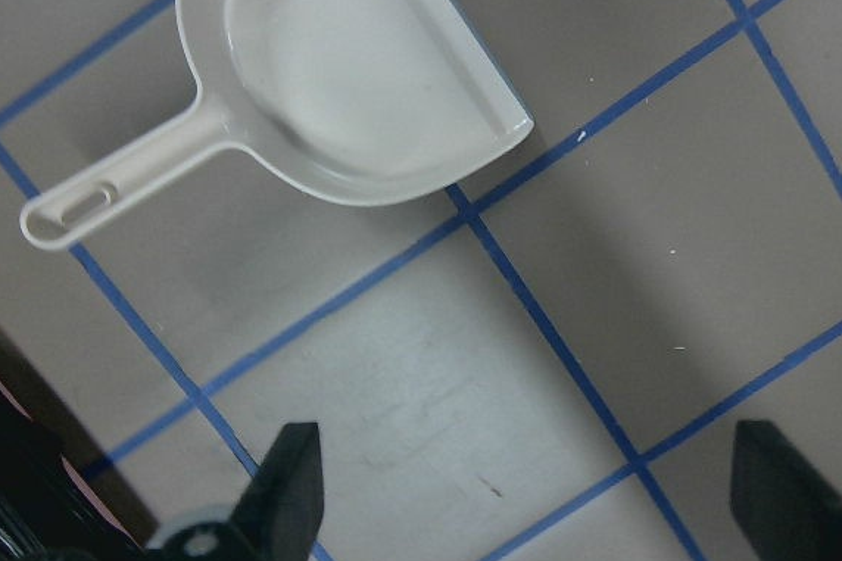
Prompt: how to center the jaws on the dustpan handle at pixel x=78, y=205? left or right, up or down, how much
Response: left: 0.249 metres; up: 0.021 metres

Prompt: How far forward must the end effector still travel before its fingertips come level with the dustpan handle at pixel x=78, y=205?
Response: approximately 0.243 metres

